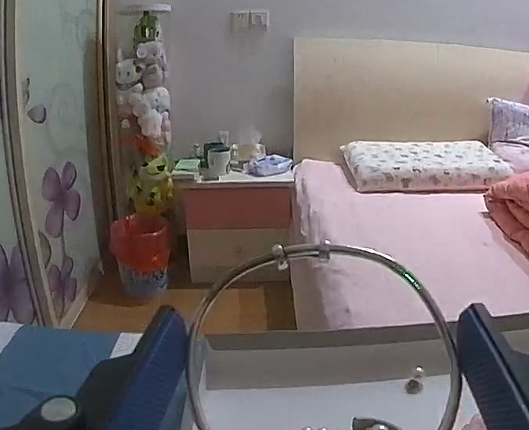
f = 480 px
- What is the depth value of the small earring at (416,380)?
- The small earring at (416,380) has a depth from the camera of 0.32 metres.
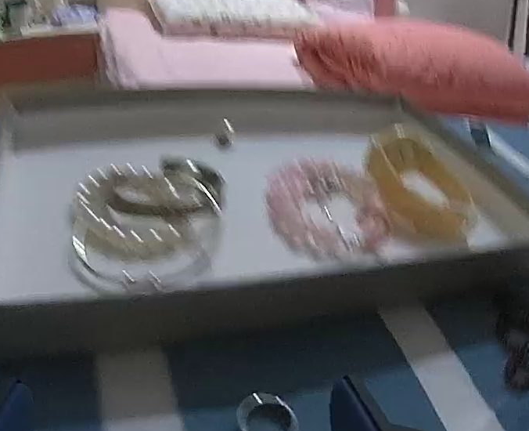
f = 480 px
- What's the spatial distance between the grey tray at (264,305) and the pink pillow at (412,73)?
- The distance of the grey tray at (264,305) from the pink pillow at (412,73) is about 1.15 metres.
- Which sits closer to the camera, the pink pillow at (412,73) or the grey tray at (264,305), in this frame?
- From the camera's viewpoint, the closer of the pink pillow at (412,73) and the grey tray at (264,305) is the grey tray.
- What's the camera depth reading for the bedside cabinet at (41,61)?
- Measured from the camera, the bedside cabinet at (41,61) is 1.67 metres away.
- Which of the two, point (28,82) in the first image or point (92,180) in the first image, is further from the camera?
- Of point (28,82) in the first image and point (92,180) in the first image, the more distant from the viewpoint is point (92,180) in the first image.
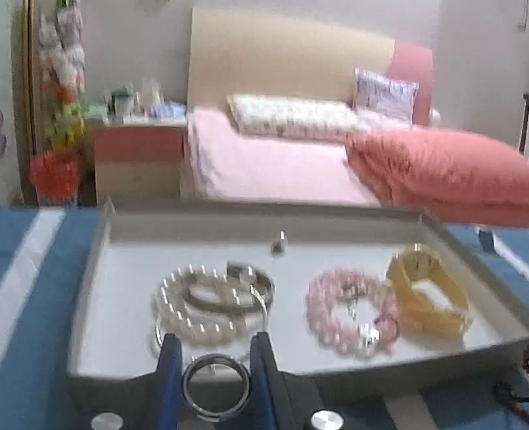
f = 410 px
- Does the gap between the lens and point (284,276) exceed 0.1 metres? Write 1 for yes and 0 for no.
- 1
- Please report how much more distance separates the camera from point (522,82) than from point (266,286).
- With point (266,286) set to zero depth, point (522,82) sits at 2.28 metres.
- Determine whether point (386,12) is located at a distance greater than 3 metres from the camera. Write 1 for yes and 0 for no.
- 0
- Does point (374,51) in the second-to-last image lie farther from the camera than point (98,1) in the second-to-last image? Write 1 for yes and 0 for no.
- 0
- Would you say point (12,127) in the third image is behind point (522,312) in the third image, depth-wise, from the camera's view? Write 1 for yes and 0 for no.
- 1
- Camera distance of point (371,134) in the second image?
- The distance from the camera to point (371,134) in the second image comes out to 0.40 metres.
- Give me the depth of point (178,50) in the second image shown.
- Seen from the camera, point (178,50) in the second image shown lies at a depth of 1.54 metres.
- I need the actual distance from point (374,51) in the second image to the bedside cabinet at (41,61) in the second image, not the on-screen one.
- The distance of point (374,51) in the second image from the bedside cabinet at (41,61) in the second image is about 1.25 metres.
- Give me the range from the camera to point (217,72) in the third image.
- From where the picture was taken, point (217,72) in the third image is about 2.06 metres away.
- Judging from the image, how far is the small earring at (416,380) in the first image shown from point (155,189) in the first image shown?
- The distance separating the small earring at (416,380) in the first image shown and point (155,189) in the first image shown is roughly 1.84 metres.
